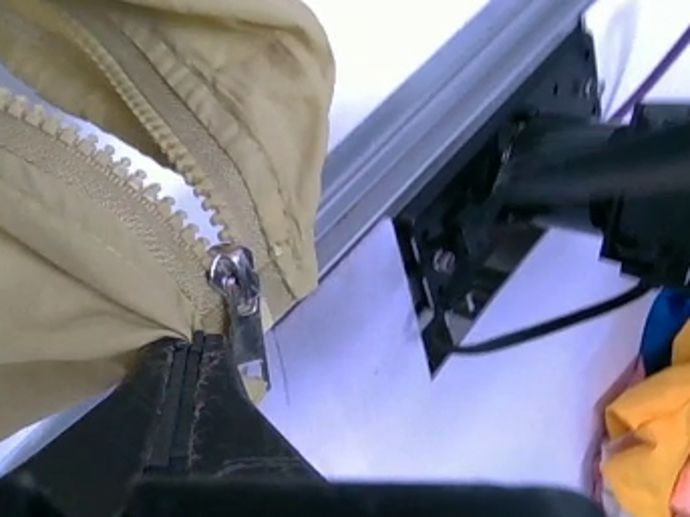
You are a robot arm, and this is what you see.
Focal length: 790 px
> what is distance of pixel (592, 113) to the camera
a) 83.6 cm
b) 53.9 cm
b)
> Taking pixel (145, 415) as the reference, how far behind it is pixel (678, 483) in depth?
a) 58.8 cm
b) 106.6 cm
a)
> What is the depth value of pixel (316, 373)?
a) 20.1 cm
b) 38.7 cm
b)
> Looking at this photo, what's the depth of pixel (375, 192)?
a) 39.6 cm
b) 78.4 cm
a)
